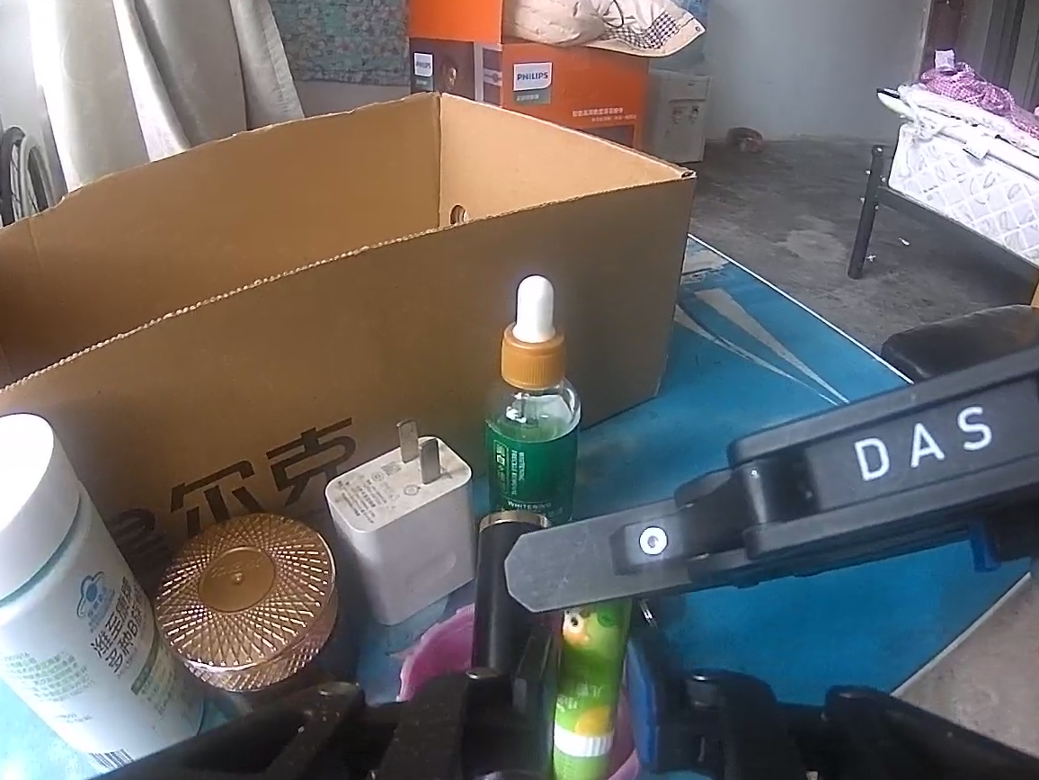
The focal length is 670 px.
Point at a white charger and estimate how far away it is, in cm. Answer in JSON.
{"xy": [402, 511], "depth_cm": 19.4}
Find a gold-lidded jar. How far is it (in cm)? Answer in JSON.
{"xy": [247, 605], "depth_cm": 16.6}
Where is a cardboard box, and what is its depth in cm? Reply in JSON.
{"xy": [226, 320], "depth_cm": 16.0}
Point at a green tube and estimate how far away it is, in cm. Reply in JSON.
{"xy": [596, 633], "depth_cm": 13.5}
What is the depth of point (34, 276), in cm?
25.3
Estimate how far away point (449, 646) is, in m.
0.19
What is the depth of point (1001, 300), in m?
1.63
